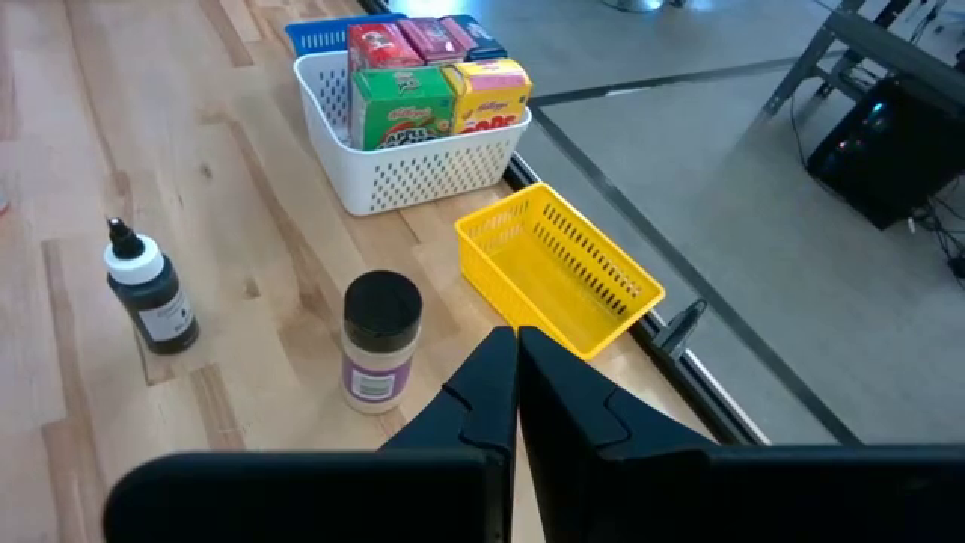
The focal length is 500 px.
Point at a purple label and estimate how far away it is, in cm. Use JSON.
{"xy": [373, 385], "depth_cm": 31.8}
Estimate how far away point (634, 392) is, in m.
0.401
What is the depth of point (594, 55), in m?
2.633
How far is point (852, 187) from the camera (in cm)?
218.1
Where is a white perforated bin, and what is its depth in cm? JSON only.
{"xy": [394, 178], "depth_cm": 42.5}
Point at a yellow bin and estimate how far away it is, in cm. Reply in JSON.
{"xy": [564, 285], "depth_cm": 45.5}
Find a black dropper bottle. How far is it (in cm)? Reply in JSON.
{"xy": [142, 276], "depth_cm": 28.0}
